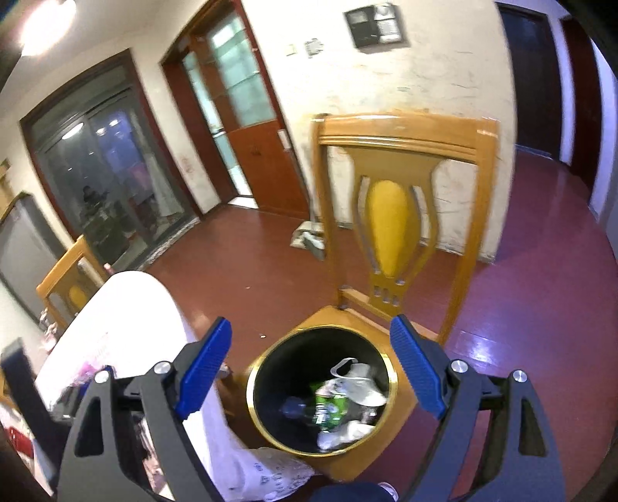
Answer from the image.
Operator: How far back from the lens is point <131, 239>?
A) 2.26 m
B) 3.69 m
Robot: A) 2.26 m
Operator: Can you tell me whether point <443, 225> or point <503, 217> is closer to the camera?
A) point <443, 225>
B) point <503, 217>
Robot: B) point <503, 217>
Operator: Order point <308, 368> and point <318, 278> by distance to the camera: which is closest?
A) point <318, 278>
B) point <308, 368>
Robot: B) point <308, 368>
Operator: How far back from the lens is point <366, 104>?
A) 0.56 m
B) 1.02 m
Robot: B) 1.02 m
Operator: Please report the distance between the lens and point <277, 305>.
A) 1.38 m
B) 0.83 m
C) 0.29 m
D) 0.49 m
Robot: A) 1.38 m
